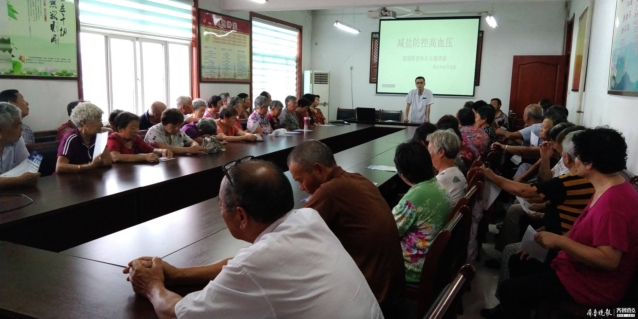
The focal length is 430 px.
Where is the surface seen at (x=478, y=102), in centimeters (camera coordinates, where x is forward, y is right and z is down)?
(619, 227, -81)

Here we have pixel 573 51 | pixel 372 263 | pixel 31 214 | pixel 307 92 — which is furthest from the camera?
pixel 307 92

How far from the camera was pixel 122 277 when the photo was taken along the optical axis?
1.40 m

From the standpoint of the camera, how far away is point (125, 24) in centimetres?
589

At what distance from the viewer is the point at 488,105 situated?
4969mm

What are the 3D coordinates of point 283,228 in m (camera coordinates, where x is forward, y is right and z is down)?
(1.04, -0.09, 0.17)

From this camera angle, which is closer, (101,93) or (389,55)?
(101,93)

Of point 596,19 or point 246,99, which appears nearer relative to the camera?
point 596,19

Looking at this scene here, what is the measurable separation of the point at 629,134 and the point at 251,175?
9.72 feet

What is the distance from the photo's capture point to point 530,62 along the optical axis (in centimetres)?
880

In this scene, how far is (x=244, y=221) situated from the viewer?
110 cm

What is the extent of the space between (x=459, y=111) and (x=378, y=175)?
1.76 metres

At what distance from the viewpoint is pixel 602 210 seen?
64.5 inches

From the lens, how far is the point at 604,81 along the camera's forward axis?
4.11 m

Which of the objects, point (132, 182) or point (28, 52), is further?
point (28, 52)

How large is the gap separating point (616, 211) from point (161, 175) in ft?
8.50

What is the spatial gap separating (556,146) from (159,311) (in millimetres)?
2551

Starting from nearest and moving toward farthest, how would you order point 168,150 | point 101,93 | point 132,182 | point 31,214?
point 31,214, point 132,182, point 168,150, point 101,93

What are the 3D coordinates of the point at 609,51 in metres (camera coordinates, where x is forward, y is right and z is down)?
(3.97, 2.66, -0.99)

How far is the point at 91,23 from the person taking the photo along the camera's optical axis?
17.7 feet

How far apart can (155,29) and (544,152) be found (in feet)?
18.2

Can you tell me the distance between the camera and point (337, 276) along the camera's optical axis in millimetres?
1023

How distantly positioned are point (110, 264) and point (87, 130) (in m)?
1.94
